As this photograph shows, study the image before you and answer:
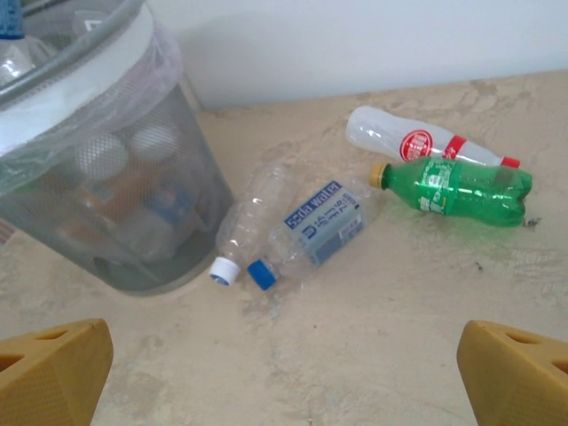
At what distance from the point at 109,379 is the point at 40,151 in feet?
0.882

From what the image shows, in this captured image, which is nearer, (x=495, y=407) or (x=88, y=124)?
(x=495, y=407)

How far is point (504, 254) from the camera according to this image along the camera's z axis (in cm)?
34.9

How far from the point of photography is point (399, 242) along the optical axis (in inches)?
15.43

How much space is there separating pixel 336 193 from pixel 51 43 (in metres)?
0.389

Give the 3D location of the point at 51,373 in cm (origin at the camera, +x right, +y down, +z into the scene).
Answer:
(-4.8, 3.4, 7.3)

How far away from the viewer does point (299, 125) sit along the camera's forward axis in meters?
0.585

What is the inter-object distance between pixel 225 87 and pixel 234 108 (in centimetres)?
4.4

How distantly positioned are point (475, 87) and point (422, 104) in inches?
3.10

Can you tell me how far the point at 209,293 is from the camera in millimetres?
423

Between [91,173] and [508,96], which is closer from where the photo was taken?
[91,173]

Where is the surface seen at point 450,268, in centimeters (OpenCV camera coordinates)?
(17.3, 5.9, 35.6)

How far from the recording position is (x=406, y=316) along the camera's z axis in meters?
0.339

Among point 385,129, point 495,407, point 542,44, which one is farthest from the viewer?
point 542,44

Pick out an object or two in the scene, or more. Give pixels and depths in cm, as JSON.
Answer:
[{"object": "white-capped bottle", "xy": [254, 213], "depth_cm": 41.2}, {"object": "red-labelled bottle", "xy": [416, 141], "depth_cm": 41.8}, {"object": "green bottle", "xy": [453, 189], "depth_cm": 35.3}, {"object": "blue-labelled bottle", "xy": [319, 228], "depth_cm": 36.9}]

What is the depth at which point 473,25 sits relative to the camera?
0.483 m

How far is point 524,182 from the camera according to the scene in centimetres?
33.1

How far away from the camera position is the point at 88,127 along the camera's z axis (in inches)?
10.53
